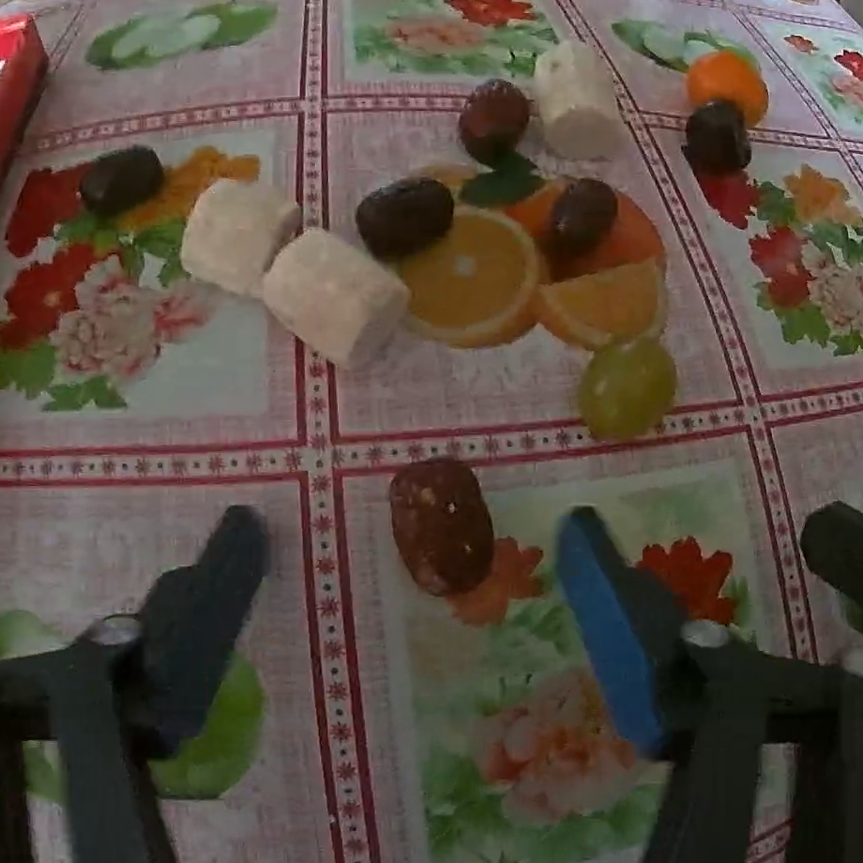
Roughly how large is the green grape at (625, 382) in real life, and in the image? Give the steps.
Physical size ≈ 2.2 cm
Edge pixels: (619, 343), (635, 436)
Size in pixels = √((635 − 619)² + (436 − 343)²) = 94 px
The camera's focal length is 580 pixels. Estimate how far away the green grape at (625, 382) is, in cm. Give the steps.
Depth = focal length × physical size / size in pixels = 580 × 2.2 / 94 = 13.6 cm
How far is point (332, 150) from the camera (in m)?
0.172
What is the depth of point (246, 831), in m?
0.091
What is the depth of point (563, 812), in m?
0.096
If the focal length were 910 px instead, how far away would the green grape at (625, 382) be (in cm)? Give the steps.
Depth = focal length × physical size / size in pixels = 910 × 2.2 / 94 = 21.3 cm
